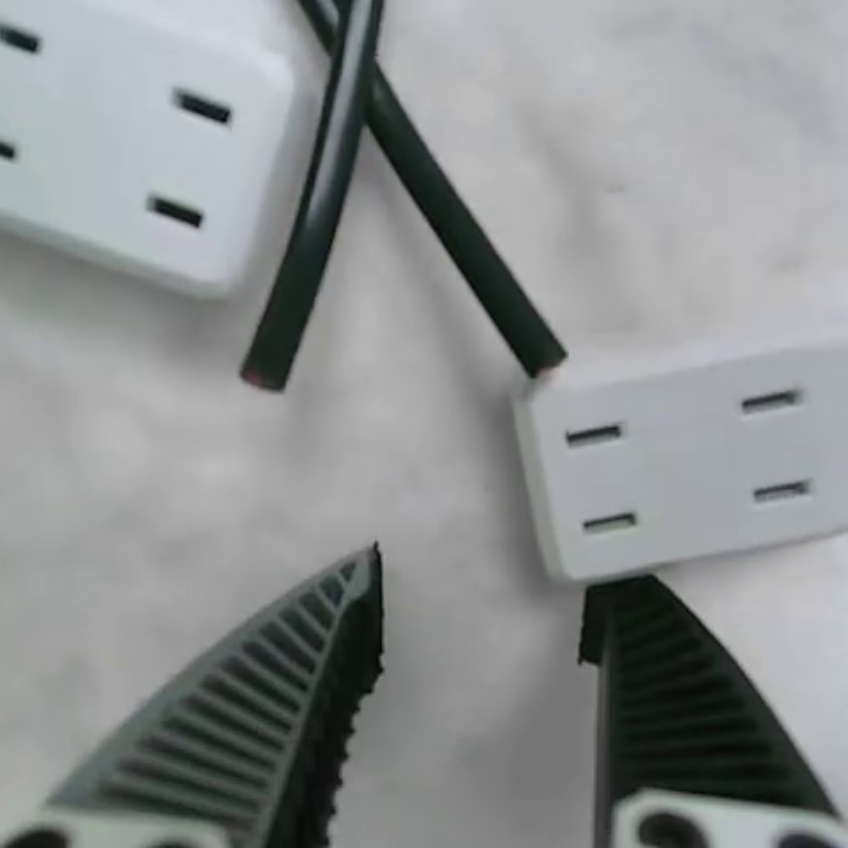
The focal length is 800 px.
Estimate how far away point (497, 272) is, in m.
0.098
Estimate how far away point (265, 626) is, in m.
0.107
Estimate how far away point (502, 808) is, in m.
0.135
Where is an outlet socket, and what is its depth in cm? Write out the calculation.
Location: (726, 449)
Edge pixels: (720, 337), (761, 546)
Span in the image = √((761 - 720)² + (546 - 337)²) = 213 px
True span ≈ 2.9 cm
Distance from the camera = focal length · true span / span in the image = 800 · 2.9 / 213 = 10.9 cm
